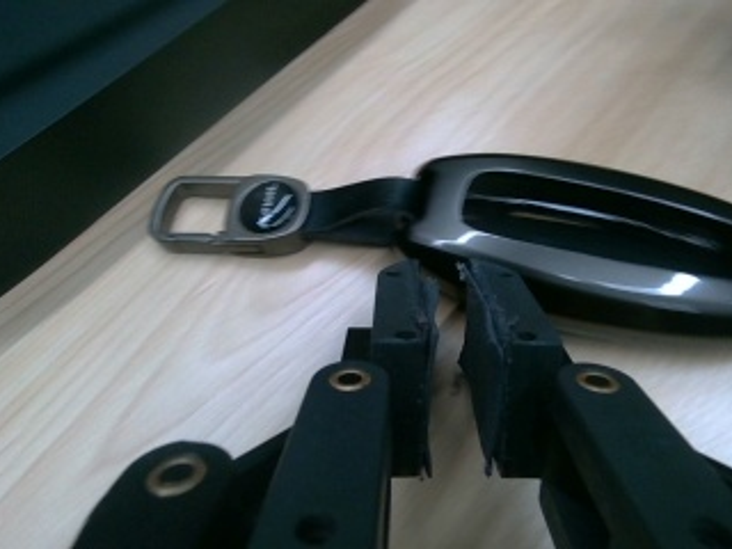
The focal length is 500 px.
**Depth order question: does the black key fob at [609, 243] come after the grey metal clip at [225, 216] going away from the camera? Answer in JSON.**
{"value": false}

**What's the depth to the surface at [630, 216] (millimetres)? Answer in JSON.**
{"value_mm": 98}

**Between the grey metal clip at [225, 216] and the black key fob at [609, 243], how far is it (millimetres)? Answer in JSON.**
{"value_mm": 96}

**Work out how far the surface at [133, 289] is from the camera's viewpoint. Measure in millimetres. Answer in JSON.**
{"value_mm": 129}

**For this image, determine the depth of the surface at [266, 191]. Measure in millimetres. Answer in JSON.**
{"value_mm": 119}

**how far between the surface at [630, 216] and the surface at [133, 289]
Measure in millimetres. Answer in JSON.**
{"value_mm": 118}

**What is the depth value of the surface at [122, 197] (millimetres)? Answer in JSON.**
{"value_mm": 142}

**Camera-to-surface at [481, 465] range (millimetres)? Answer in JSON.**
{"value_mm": 101}

